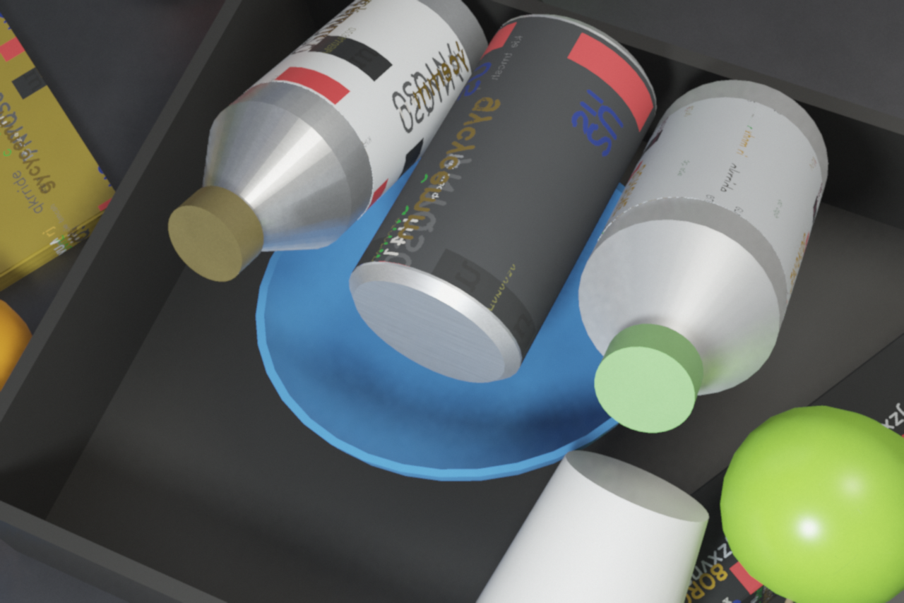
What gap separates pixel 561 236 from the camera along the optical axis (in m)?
0.60

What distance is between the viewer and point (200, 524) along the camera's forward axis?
2.229 ft

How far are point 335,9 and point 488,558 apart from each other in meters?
0.24

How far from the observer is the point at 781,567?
1.821 feet

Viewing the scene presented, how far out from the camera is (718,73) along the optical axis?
0.65m

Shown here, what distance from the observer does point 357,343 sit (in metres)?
0.67

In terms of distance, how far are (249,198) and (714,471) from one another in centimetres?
20.6

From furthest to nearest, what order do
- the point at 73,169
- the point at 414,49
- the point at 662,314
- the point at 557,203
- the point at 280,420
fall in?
the point at 73,169 > the point at 280,420 > the point at 414,49 > the point at 557,203 > the point at 662,314

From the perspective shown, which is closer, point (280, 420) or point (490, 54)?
point (490, 54)

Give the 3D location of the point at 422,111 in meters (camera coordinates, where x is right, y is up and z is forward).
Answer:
(-0.011, 0.069, 0.638)

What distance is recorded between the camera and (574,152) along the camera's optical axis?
1.981 ft

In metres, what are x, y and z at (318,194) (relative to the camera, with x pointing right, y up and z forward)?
(-0.046, 0.036, 0.600)

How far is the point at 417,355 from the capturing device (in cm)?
62.2

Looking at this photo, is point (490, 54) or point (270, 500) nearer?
point (490, 54)

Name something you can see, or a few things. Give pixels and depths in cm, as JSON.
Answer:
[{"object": "can", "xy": [504, 198], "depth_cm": 58.9}]

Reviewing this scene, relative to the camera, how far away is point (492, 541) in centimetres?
66.2

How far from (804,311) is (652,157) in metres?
0.13

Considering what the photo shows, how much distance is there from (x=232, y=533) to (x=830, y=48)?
0.32 m
